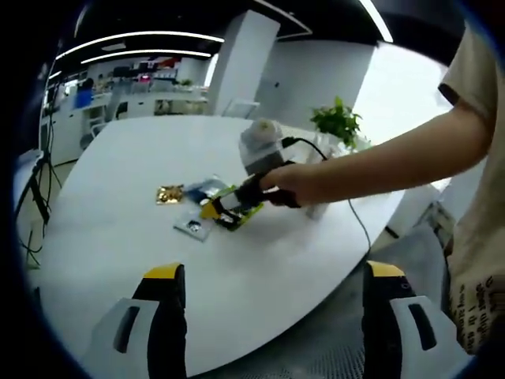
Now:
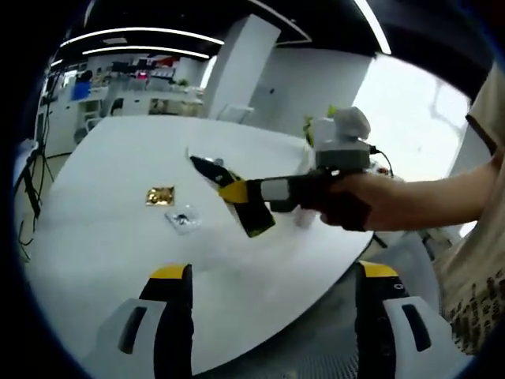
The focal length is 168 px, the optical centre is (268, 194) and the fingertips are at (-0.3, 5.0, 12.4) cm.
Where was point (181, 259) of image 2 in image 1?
[188, 258]
